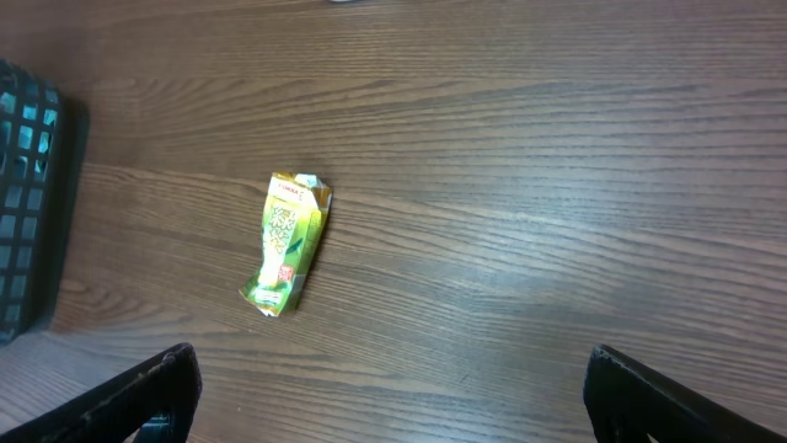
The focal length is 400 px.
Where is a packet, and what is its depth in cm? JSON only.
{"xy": [299, 195], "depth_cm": 38.5}
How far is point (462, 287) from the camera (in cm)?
35.8
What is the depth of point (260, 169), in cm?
45.0
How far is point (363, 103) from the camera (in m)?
0.415
